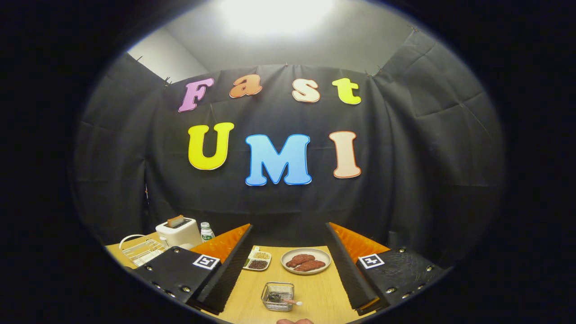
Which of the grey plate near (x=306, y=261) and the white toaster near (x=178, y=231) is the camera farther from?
The grey plate
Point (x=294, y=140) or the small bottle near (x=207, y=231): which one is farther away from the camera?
Point (x=294, y=140)
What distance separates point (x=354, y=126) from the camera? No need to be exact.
823 millimetres
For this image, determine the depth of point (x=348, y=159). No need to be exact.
796 millimetres
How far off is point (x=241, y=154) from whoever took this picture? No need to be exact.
761 millimetres
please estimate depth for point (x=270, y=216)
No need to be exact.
748 millimetres
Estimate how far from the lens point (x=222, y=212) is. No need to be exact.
726 millimetres
